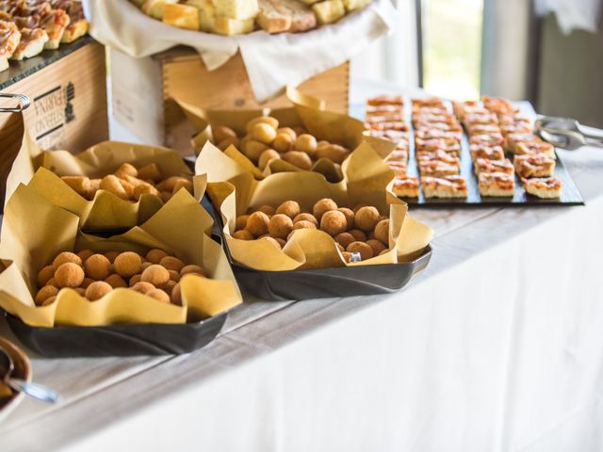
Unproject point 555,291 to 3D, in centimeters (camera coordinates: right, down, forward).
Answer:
(42, 11, 135)

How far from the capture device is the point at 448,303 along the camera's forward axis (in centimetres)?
118

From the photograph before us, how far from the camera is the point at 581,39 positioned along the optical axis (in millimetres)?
3098

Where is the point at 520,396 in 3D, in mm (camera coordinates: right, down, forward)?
(358, 280, 1350)

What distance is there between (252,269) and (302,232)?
9cm

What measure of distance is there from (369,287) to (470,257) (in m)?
0.21

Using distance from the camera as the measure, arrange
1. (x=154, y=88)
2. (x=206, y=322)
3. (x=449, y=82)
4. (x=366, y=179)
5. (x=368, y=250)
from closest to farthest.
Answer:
(x=206, y=322), (x=368, y=250), (x=366, y=179), (x=154, y=88), (x=449, y=82)

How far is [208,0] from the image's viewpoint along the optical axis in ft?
5.13

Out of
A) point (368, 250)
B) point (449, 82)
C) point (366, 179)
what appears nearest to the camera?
point (368, 250)

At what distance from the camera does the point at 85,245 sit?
44.7 inches

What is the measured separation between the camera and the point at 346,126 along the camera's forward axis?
1520 millimetres

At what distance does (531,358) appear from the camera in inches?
53.1

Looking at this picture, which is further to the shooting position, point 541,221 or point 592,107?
point 592,107

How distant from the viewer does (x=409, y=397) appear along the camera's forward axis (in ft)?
3.82

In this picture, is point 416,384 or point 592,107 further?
point 592,107

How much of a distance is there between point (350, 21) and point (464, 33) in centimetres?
268

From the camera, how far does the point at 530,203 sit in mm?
1394

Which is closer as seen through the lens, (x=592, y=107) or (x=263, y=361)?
(x=263, y=361)

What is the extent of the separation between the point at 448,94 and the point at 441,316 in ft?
9.98

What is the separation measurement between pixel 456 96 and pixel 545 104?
0.76m

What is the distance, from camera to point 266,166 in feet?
4.48

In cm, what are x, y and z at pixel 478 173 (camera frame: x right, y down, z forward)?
(32, -9, 150)

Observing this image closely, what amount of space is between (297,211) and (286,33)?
21.2 inches
